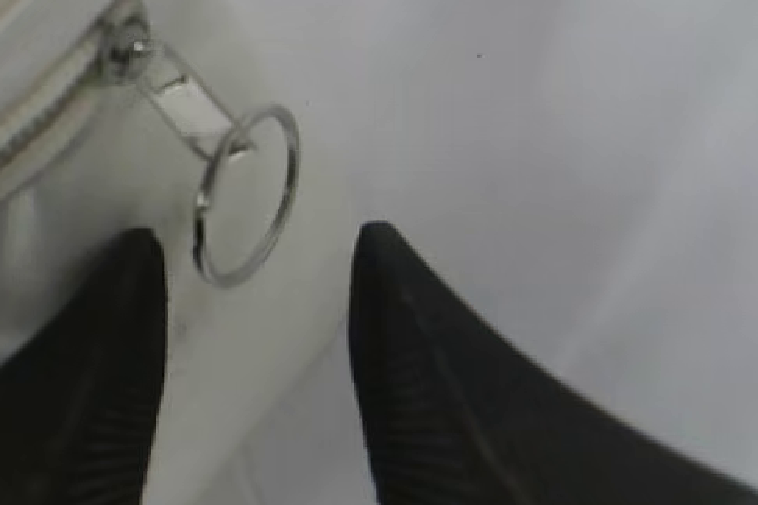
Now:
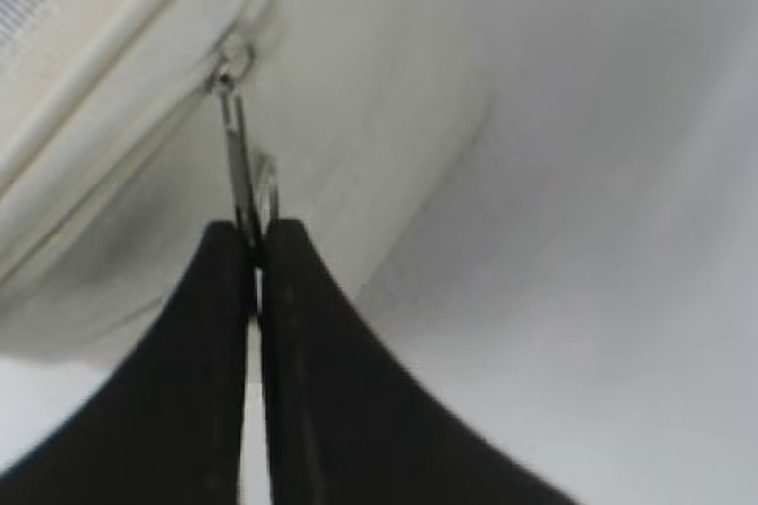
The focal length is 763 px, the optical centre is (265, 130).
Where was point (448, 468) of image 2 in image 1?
on the gripper
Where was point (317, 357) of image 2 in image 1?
on the gripper
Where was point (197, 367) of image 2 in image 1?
on the gripper
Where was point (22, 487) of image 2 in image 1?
on the gripper
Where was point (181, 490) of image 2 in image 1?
on the gripper
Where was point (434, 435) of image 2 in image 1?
on the gripper
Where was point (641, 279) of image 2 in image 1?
out of view
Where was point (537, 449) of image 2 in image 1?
out of view
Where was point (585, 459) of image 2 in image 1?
out of view
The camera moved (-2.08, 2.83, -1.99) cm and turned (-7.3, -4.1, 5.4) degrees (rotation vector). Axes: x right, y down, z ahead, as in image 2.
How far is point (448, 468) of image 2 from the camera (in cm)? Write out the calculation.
Match in image 1: it moves with the camera, so can't triangulate
Depth by eye ≈ 6.2 cm
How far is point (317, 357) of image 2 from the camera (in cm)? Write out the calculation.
Match in image 1: it moves with the camera, so can't triangulate
Depth by eye ≈ 8.2 cm
